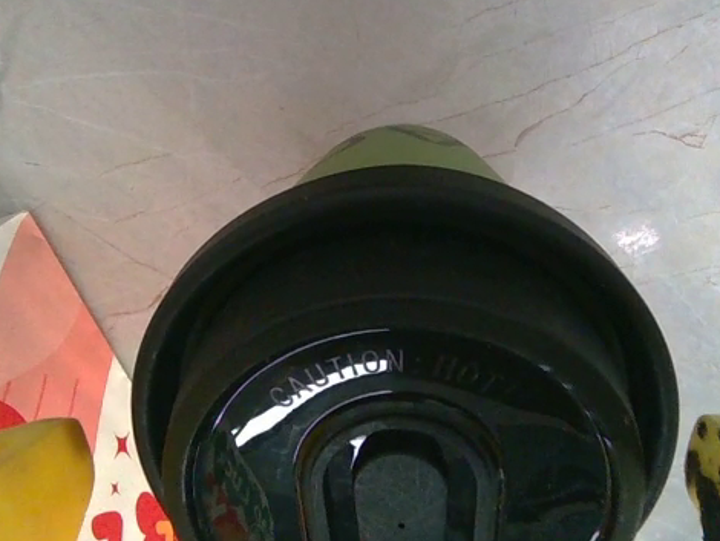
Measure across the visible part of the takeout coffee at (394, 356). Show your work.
Actual span ≈ 8.3 cm
Edges: (137, 356), (670, 356)
Span in the image = 670 − 137 = 533 px
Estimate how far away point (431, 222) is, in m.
0.085
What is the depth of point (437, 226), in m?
0.086
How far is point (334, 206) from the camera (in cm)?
8.5
